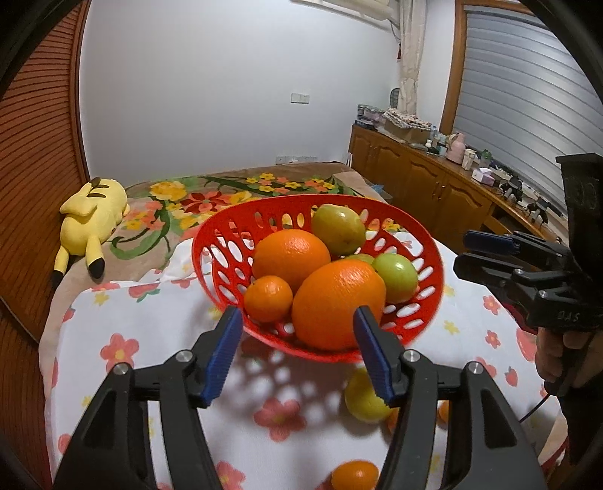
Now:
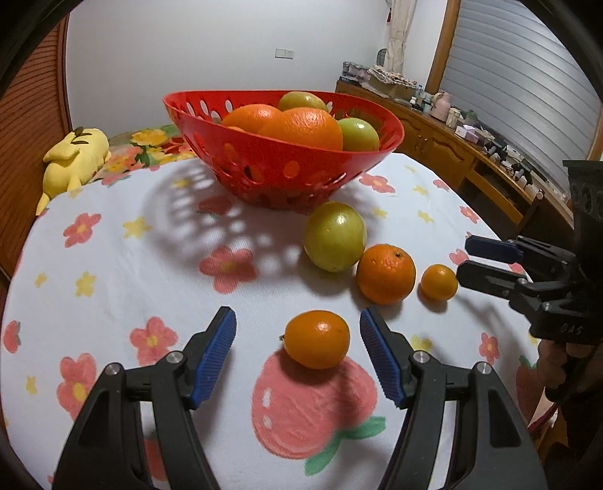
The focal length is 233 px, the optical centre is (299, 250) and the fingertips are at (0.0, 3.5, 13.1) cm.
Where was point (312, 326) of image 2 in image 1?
[351, 473]
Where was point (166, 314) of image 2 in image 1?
[232, 460]
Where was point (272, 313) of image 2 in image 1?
[320, 460]
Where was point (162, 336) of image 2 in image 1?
[232, 476]
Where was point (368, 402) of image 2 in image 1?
out of view
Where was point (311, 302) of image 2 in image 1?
[350, 447]
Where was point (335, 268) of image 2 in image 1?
[369, 420]
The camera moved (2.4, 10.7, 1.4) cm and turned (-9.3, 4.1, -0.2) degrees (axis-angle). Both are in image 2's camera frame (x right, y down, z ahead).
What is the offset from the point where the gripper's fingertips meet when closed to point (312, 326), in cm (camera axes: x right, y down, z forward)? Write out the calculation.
In image 1: (351, 473)
Lens distortion: too large to triangulate
Depth ≈ 11.9 cm
Right of the camera = (x - centre x) · depth / focal length = (312 - 299) · 11.9 / 233 = 0.7 cm
Down from the camera = (y - centre y) · depth / focal length = (326 - 250) · 11.9 / 233 = 3.9 cm
From the fingertips = (right, down, depth) - fingertips = (0.7, 3.9, 11.9) - (0.0, 3.5, 13.1) = (0.7, 0.4, -1.2) cm
Between the fingers? yes
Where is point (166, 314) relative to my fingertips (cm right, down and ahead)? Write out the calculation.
In image 1: (232, 460)
Lens distortion: too large to triangulate
Depth ≈ 13.4 cm
Right of the camera ≈ -9.1 cm
Down from the camera ≈ 4.4 cm
From the fingertips = (right, down, depth) - fingertips = (-9.1, 4.4, 13.4) - (0.0, 3.5, 13.1) = (-9.1, 0.9, 0.3) cm
Between the fingers? no
